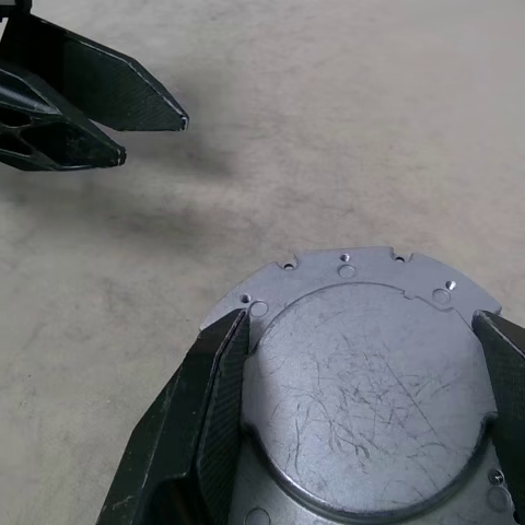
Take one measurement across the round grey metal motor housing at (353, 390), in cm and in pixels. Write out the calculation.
Real size ≈ 5.2 cm
Edge pixels: (243, 398), (489, 382)
Size in pixels = √((489 - 243)² + (398 - 382)²) = 247 px
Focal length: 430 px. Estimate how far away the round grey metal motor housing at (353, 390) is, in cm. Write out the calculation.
Distance from the camera = focal length × real size / size in pixels = 430 × 5.2 / 247 = 9.1 cm
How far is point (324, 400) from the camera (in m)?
0.089
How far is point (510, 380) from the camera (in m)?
0.084
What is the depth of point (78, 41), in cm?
14.9
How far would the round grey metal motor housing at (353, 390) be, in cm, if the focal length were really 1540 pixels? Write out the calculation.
Distance from the camera = focal length × real size / size in pixels = 1540 × 5.2 / 247 = 32.4 cm
